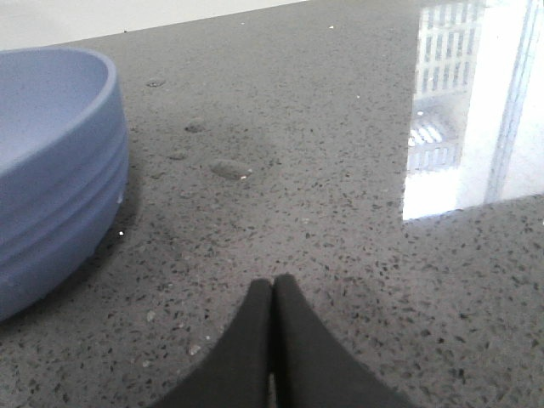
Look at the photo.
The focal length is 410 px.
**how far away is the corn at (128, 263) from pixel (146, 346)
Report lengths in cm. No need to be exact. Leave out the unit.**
not in frame

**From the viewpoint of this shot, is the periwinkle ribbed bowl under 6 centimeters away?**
no

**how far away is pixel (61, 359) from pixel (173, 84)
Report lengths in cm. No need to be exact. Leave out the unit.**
25

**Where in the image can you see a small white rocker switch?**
not in this picture

